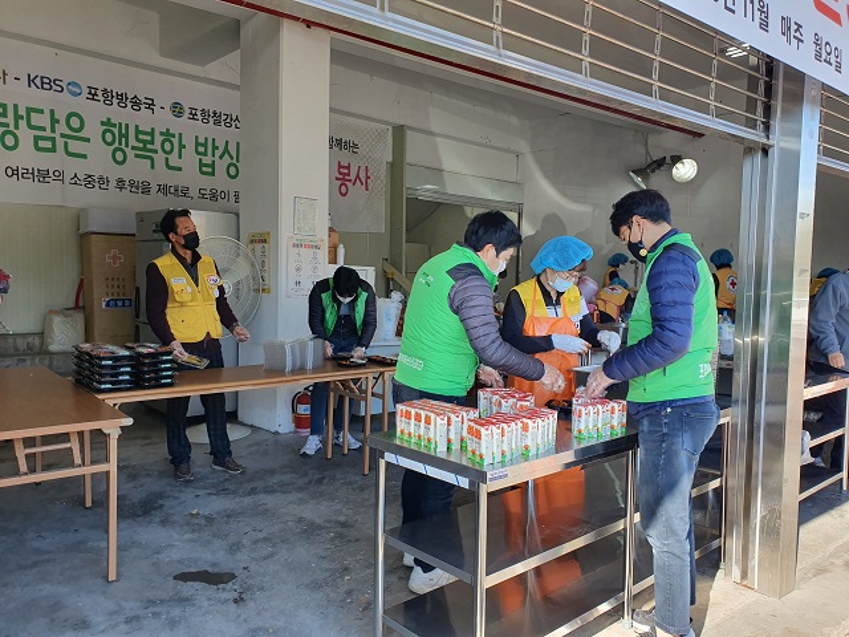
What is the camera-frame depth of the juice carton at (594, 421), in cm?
229.3
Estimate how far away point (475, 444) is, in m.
1.974
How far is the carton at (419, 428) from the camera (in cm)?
217.2
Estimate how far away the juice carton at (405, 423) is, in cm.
223.9
